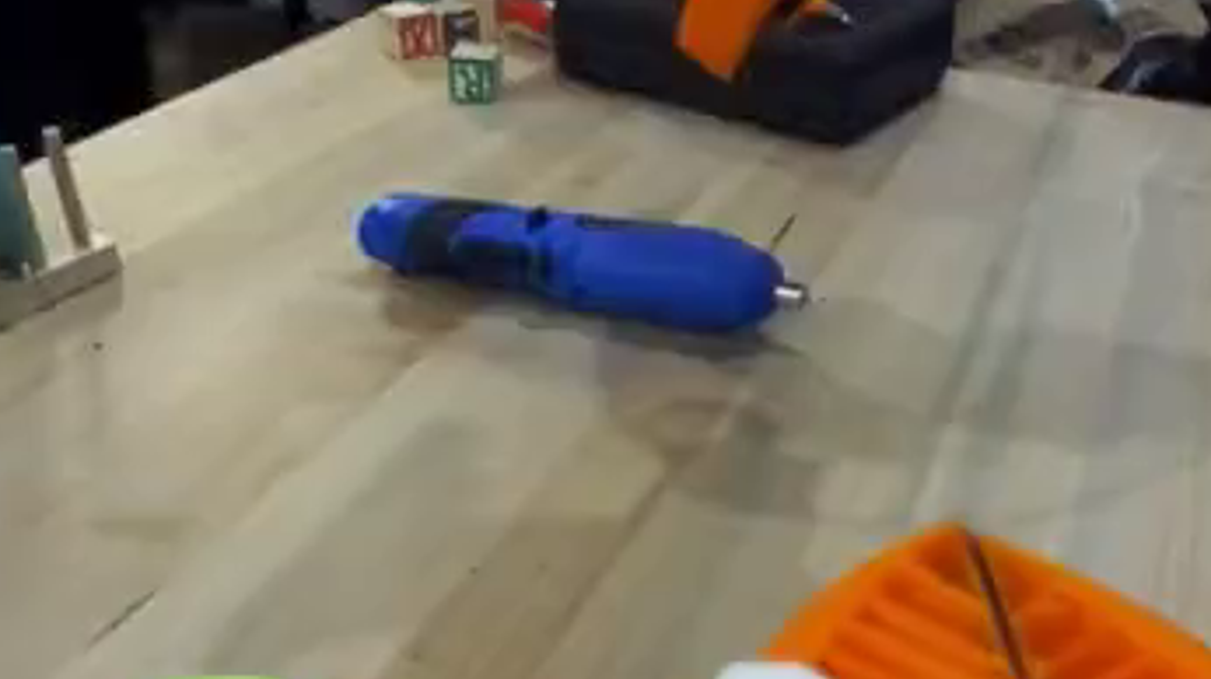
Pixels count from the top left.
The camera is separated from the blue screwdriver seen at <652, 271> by 57.2 centimetres.
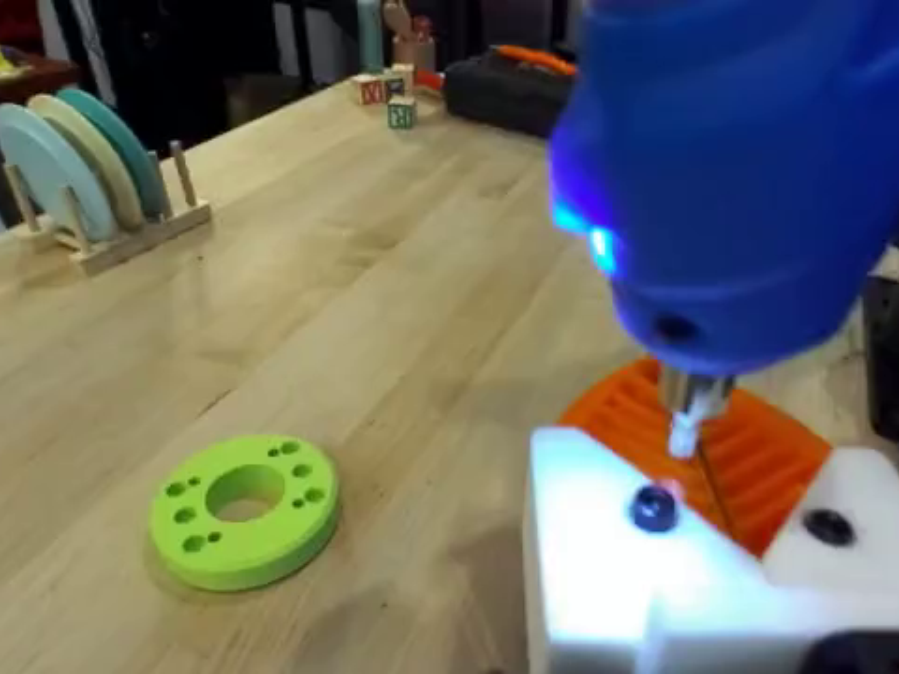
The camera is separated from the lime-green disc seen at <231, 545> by 31.4 centimetres.
